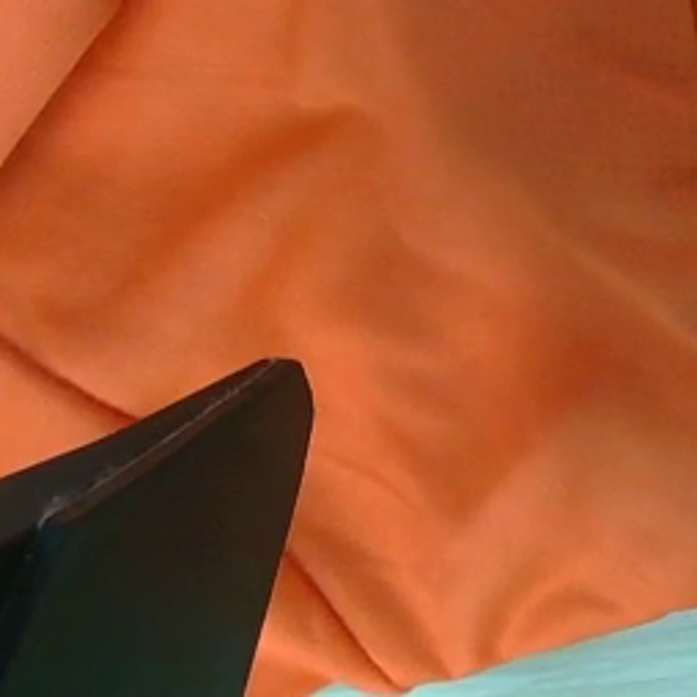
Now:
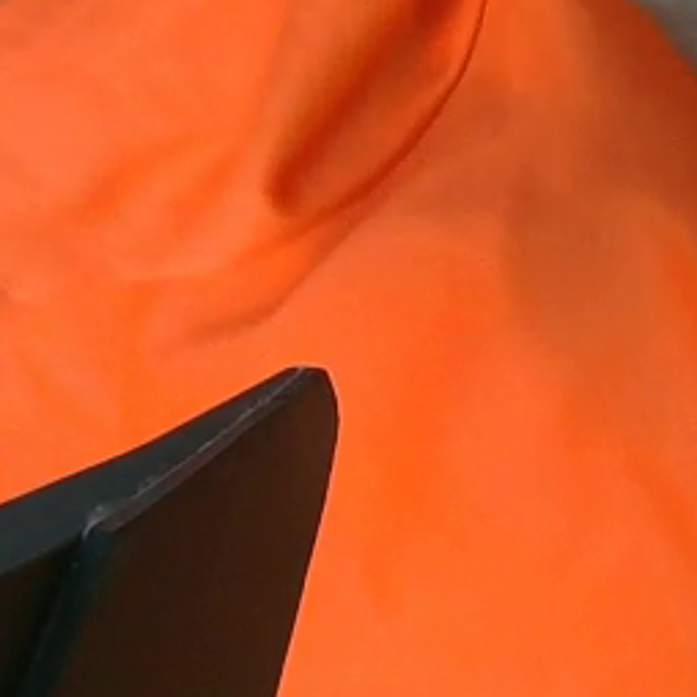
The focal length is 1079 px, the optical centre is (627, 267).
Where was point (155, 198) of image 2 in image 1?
out of view
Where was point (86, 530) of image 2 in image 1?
on the gripper
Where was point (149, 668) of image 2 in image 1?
on the gripper
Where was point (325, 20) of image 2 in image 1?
out of view
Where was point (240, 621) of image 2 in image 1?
on the gripper
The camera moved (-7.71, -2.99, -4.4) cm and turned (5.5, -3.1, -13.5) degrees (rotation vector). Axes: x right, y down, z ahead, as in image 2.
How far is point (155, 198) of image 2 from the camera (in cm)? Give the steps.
In image 1: out of view, so can't triangulate
Depth by eye: about 25.1 cm
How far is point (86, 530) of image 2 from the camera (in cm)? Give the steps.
In image 1: it moves with the camera, so can't triangulate
Depth by eye: about 8.6 cm
